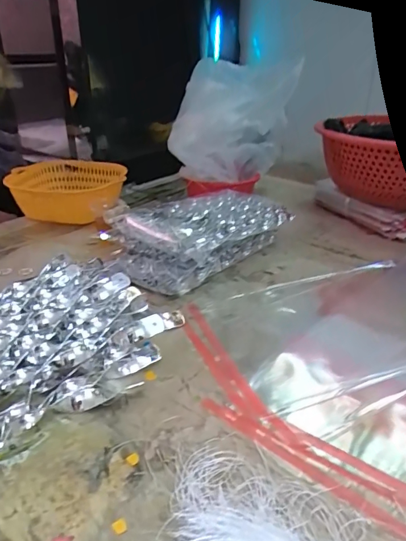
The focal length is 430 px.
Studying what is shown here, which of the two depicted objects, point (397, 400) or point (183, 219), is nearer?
point (397, 400)

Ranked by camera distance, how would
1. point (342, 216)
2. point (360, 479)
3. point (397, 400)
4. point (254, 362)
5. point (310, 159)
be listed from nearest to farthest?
1. point (360, 479)
2. point (397, 400)
3. point (254, 362)
4. point (342, 216)
5. point (310, 159)

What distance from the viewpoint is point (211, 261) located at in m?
0.705

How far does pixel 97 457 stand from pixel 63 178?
32.35 inches

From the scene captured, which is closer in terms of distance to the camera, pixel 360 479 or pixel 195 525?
pixel 195 525

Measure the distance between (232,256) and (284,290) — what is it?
0.440ft

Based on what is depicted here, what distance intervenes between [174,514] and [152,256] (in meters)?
0.411

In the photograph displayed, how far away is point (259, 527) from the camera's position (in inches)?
13.46

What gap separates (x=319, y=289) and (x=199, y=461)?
1.185 feet

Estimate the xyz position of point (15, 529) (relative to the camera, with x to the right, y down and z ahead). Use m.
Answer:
(-0.152, 0.210, 0.346)

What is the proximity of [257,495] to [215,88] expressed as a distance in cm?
89.2

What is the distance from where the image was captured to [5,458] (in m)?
0.402

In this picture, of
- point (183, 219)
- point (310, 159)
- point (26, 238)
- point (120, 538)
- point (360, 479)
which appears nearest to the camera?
point (120, 538)

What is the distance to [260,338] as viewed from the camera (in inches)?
22.25

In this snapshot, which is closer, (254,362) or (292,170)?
(254,362)

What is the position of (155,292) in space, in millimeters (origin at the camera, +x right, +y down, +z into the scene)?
(-73, 34, 663)

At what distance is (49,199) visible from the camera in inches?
35.31

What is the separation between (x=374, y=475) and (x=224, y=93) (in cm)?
86.3

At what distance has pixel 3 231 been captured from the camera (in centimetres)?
88.4

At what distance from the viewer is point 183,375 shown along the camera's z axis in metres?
0.504

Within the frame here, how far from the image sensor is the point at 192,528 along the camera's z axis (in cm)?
34.1

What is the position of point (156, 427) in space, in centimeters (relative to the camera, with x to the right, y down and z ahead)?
(-4.8, 15.9, 43.6)

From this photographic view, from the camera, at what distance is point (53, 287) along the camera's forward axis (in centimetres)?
54.9
